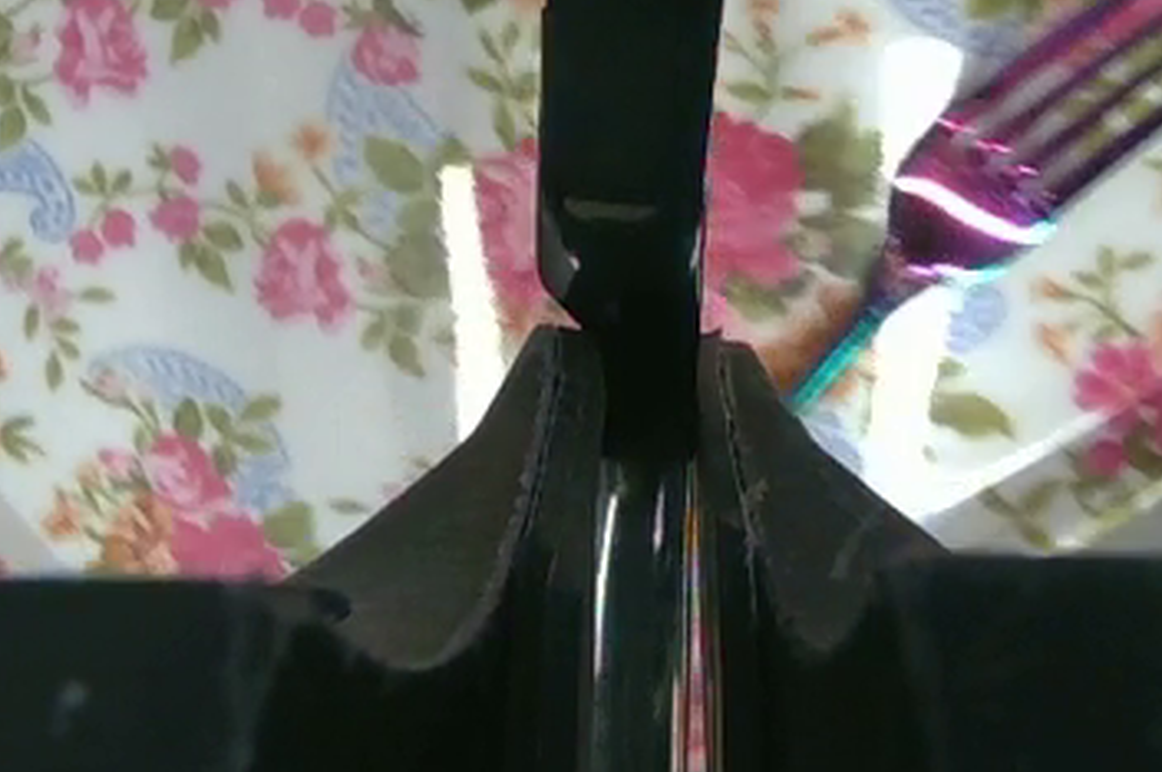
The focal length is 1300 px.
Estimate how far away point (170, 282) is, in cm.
23.7
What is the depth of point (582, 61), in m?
0.139
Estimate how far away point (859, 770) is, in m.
0.046
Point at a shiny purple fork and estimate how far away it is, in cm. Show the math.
Position in the image: (1021, 143)
Endpoints: (931, 126), (1038, 247)
Apparent size = sqrt((1038 - 931)**2 + (247 - 126)**2) = 162 px
Physical size ~ 2.8 cm
Depth = focal length * physical size / apparent size = 1300 * 2.8 / 162 = 22.5 cm
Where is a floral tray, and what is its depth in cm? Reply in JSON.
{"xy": [84, 156], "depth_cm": 23.3}
